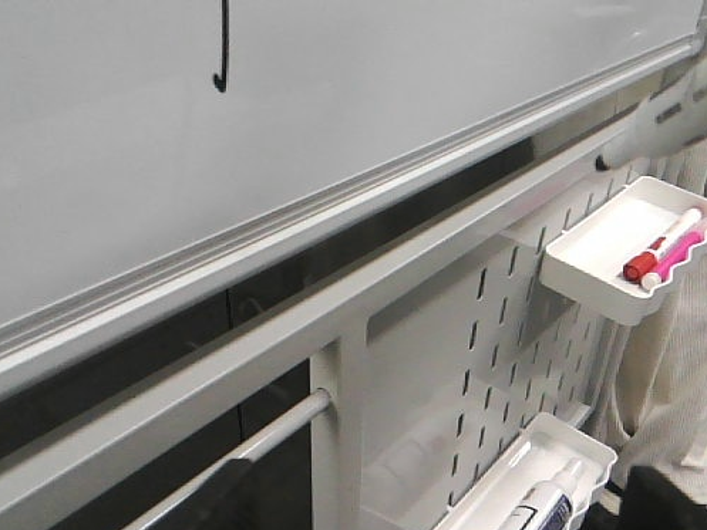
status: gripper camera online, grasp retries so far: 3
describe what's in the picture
A whiteboard on a white metal frame, with a slotted panel below it holding two white trays, one with red and pink markers and the other with a white tube or bottle, and some beige fabric at the right.
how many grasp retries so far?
There have been 3 grasp retries so far.
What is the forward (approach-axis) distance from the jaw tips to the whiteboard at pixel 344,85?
17.3 cm
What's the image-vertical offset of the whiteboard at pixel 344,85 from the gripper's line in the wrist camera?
up 5.9 cm
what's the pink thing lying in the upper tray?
It looks like a pink marker pen.
